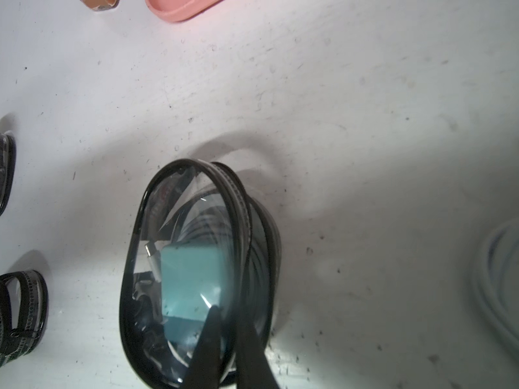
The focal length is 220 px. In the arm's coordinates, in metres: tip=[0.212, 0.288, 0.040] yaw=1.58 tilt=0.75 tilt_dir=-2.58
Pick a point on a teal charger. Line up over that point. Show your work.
Teal charger: pixel (191, 279)
Where the gripper would land: (229, 316)
Offset right in the picture ≈ -0.019 m
Offset up in the picture ≈ 0.012 m
Picture right, in the arm's axes = (cos(yaw), sin(yaw)) = (cos(1.58), sin(1.58)) = (-0.009, 1.000)
Picture up, in the arm's axes = (-sin(yaw), cos(yaw)) = (-1.000, -0.009)
Move = offset right * picture right + offset up * picture up = -0.019 * (-0.009, 1.000) + 0.012 * (-1.000, -0.009) = (-0.012, -0.019) m
Target = tip + move = (0.212, 0.288) + (-0.012, -0.019) = (0.200, 0.269) m
Distance to move = sqrt((-0.012)^2 + (-0.019)^2) = 0.022 m
Lined up before the move (within 0.02 m)? 0.022 >= 0.02, so no
